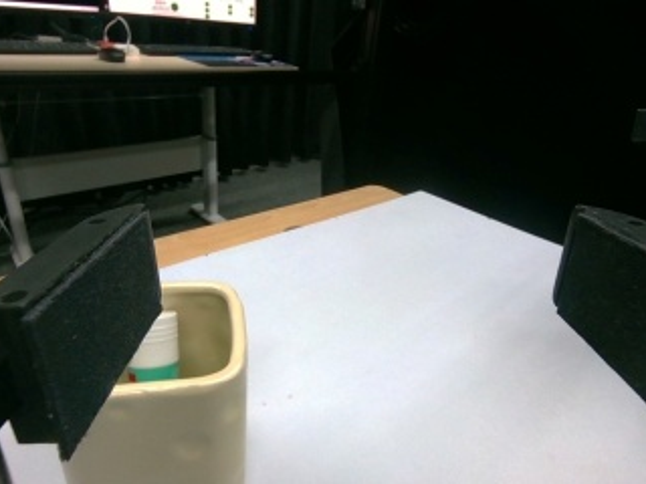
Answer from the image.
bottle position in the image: (x=152, y=349)
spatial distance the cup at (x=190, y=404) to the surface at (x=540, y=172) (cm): 114.9
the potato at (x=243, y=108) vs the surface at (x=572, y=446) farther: Not in this picture
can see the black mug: No
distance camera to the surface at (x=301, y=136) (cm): 285.1
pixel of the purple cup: Not in the image
